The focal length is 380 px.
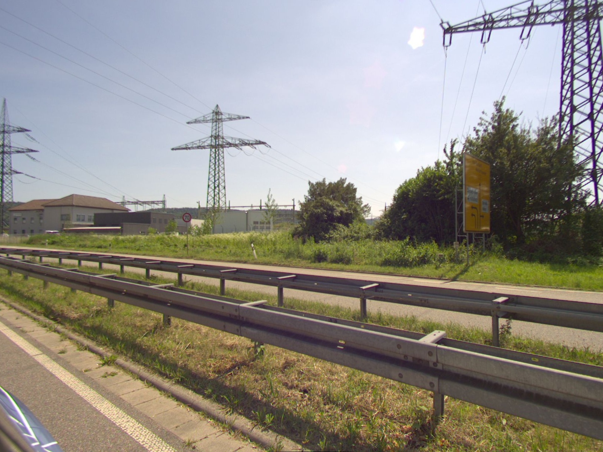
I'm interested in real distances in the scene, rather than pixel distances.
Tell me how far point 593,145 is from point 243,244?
1046 inches

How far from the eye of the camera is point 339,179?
3692 centimetres

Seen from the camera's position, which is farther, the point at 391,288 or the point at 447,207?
the point at 447,207

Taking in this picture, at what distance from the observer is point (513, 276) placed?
14.3 m

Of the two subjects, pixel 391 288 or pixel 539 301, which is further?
pixel 391 288

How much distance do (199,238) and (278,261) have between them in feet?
64.8

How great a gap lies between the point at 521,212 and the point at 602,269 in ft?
26.3

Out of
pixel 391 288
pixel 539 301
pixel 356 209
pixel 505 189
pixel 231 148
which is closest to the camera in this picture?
pixel 539 301

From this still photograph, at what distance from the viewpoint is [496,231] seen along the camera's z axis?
23740mm

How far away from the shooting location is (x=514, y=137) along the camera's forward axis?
2204cm

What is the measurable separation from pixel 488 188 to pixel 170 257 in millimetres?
23447

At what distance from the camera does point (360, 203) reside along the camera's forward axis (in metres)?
35.4

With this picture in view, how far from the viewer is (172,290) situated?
9.48m

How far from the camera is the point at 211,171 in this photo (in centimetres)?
6678

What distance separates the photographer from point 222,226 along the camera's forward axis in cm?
4744

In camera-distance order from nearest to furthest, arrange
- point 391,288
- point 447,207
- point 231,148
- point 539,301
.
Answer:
point 539,301
point 391,288
point 447,207
point 231,148

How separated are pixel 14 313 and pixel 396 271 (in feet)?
44.3

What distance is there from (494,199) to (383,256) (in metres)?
8.71

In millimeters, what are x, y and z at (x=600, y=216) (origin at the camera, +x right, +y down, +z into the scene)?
(16011, -502, 19521)

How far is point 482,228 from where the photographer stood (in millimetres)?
17441

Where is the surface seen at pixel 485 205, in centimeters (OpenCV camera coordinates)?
(890, -99, 1785)

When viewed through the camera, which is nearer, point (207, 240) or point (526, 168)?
point (526, 168)

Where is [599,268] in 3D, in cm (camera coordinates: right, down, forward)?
(1303, 181, 1591)
